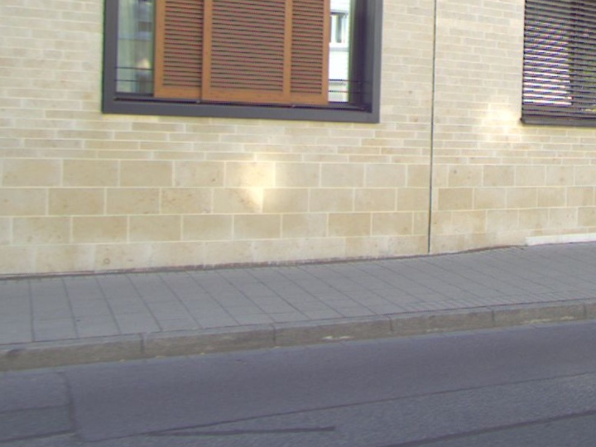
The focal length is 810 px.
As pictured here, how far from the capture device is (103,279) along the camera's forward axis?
8243mm

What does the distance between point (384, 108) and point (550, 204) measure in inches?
112

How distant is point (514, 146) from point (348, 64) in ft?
7.91

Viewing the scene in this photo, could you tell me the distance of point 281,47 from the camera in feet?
29.5

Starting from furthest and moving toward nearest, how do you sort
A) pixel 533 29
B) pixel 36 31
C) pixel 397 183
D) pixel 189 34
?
pixel 533 29 > pixel 397 183 > pixel 189 34 > pixel 36 31

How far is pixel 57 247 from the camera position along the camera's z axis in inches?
328

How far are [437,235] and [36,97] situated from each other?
4.68 meters

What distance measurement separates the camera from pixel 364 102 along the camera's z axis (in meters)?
9.21

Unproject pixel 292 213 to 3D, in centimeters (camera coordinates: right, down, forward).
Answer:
(-4, -12, 906)

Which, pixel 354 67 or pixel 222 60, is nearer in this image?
pixel 222 60

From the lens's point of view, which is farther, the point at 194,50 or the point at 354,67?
the point at 354,67

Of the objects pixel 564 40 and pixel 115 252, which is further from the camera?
pixel 564 40

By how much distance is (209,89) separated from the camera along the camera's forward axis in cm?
878

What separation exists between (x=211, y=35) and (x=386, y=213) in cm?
277

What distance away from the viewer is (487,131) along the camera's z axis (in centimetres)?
992

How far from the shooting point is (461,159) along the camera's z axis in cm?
974

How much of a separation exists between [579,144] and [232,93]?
4.87m

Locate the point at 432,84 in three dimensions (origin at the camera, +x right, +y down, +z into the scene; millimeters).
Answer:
(1597, -1588, 9442)

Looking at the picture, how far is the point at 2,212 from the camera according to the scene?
8127 mm

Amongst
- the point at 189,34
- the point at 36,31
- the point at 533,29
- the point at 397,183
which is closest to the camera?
the point at 36,31

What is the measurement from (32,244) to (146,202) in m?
1.12

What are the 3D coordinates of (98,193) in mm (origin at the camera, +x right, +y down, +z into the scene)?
(-1957, -307, 8399)

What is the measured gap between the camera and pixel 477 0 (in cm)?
960
